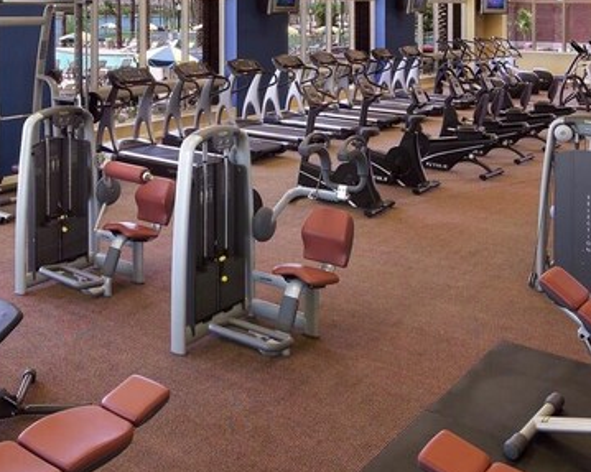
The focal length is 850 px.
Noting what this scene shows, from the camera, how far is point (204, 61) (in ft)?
38.1

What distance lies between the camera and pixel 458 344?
4342mm

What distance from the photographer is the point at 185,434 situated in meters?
3.38

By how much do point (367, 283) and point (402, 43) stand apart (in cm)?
1121

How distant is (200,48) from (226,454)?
356 inches

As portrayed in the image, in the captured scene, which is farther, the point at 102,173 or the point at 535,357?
the point at 102,173

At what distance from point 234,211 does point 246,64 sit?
249 inches

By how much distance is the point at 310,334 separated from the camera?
14.5ft

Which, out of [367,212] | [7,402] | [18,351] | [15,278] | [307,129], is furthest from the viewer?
[307,129]

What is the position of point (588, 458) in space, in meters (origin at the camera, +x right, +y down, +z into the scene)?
(1.10, 0.83, 3.22)

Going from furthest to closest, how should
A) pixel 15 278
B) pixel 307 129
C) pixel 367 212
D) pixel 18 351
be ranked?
pixel 307 129 → pixel 367 212 → pixel 15 278 → pixel 18 351

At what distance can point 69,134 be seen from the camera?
517 centimetres

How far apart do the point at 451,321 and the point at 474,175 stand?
171 inches

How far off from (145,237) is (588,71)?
6.34 m

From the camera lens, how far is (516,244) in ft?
20.5

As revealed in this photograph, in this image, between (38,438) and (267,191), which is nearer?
(38,438)

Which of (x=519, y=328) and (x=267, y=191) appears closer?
(x=519, y=328)

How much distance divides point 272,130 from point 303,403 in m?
7.04

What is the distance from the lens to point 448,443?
2.48 m

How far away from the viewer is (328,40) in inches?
573

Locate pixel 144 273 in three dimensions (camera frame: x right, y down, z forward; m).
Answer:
(-0.97, 0.24, 5.39)

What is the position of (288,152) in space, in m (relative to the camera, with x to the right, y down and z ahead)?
(-0.08, -0.99, 9.91)

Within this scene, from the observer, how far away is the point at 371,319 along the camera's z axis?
15.4 feet
